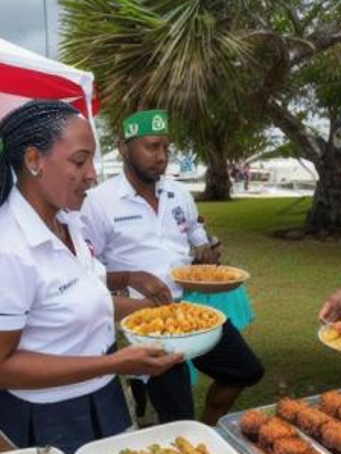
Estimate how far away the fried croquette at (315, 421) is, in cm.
183.0
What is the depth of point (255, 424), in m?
1.811
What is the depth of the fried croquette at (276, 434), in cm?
173.6
